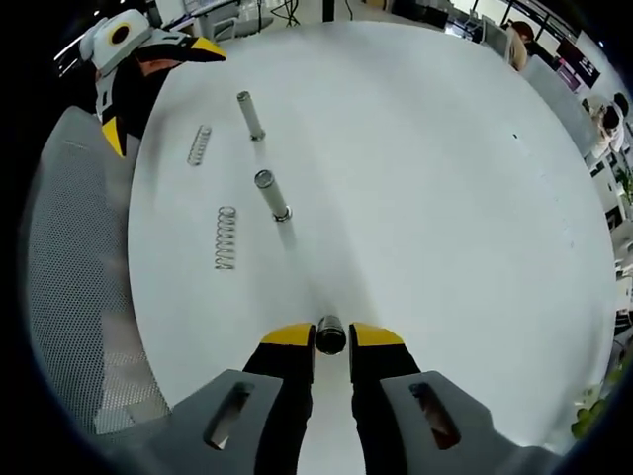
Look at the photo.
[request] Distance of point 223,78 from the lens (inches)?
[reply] 9.6 inches
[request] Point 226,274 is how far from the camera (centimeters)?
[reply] 15.4 centimeters
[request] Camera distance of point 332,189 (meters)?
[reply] 0.176 meters
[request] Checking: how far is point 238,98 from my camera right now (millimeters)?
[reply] 142 millimeters
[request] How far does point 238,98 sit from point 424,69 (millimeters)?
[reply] 321 millimeters
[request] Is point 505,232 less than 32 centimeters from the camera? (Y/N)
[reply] Y
